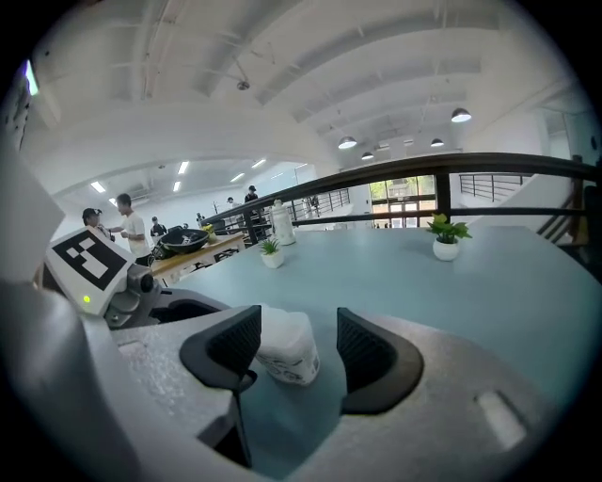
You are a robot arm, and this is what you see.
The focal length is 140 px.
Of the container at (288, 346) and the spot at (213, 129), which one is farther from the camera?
The spot at (213, 129).

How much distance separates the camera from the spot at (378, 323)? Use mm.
65 millimeters.

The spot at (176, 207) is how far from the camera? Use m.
4.646 meters.

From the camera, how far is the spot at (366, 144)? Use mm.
4781 millimeters.

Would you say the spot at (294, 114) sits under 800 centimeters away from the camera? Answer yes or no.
Yes.

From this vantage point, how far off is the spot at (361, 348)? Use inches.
2.5 inches.

